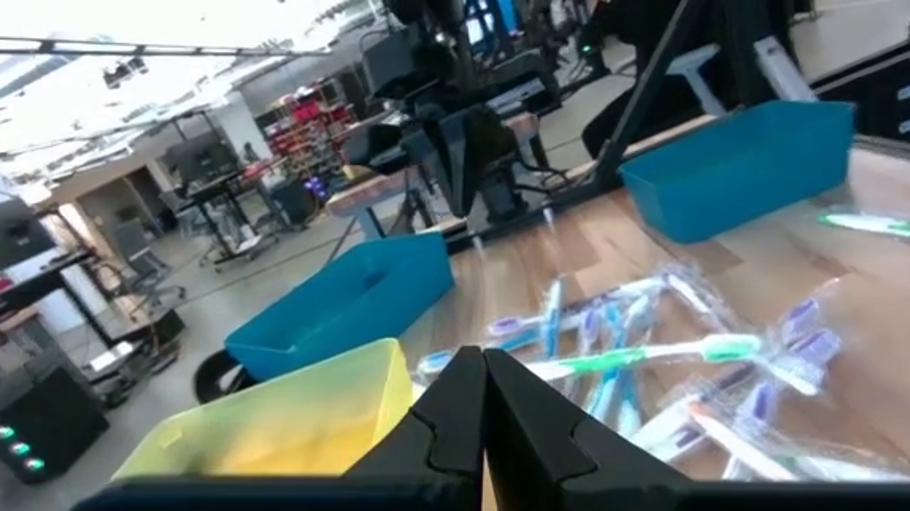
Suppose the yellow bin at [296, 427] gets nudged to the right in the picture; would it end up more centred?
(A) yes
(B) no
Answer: (A) yes
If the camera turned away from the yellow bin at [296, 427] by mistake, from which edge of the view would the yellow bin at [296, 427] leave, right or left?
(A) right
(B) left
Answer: (B) left
